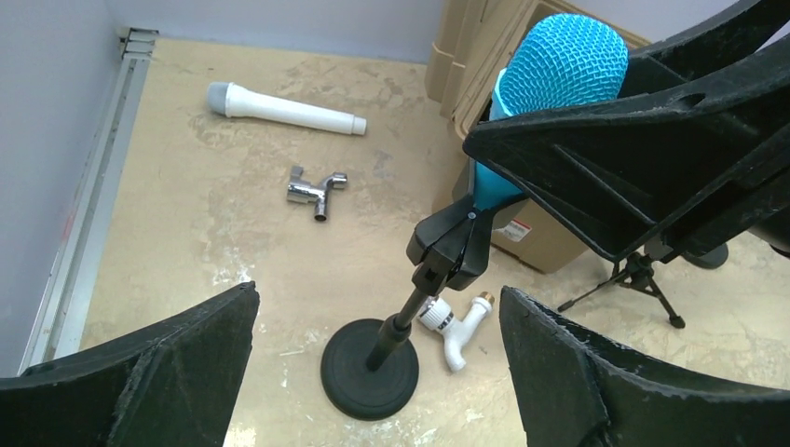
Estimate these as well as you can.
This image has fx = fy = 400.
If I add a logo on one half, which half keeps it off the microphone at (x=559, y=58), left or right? left
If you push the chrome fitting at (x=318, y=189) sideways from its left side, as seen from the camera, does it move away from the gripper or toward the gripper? toward the gripper
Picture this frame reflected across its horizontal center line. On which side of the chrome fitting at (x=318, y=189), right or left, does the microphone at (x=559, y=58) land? right
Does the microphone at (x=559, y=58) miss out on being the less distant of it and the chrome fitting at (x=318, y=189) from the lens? no
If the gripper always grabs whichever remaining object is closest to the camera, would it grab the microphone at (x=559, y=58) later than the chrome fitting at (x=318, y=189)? no
